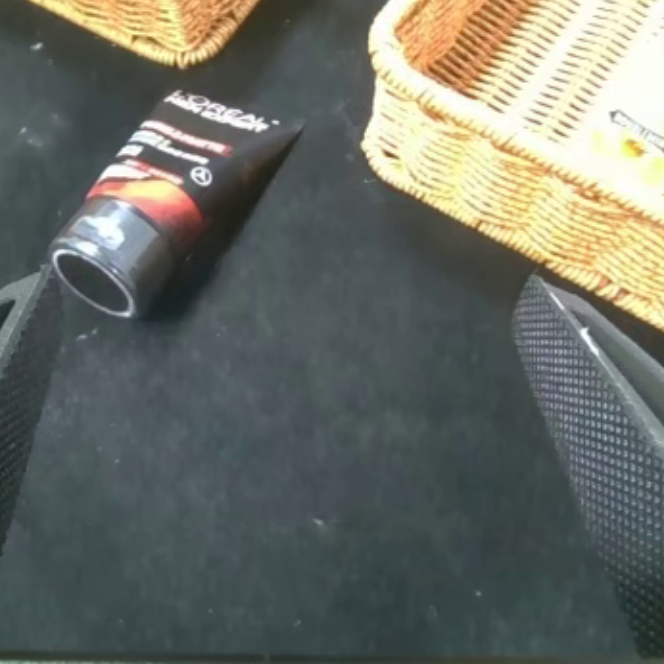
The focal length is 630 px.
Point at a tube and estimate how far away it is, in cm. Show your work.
Position in the image: (200, 152)
Edges: (117, 156), (212, 227)
Size in pixels = √((212 − 117)² + (227 − 156)²) = 119 px
Physical size ≈ 5.3 cm
Distance = focal length × physical size / size in pixels = 630 × 5.3 / 119 = 28.1 cm
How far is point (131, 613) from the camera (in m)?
0.244
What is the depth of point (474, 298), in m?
0.266
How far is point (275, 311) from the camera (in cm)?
27.7
